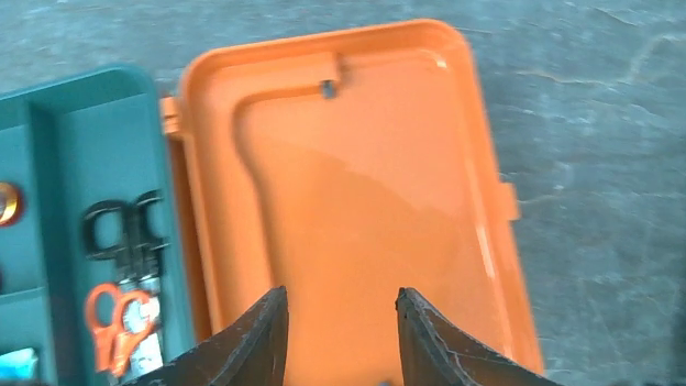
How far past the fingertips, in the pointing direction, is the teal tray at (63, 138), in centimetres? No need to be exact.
Something like 14 centimetres.
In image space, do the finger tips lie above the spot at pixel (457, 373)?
Yes.
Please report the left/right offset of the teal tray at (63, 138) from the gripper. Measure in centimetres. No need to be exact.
About 16 centimetres to the left, I think.
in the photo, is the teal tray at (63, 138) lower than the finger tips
No.
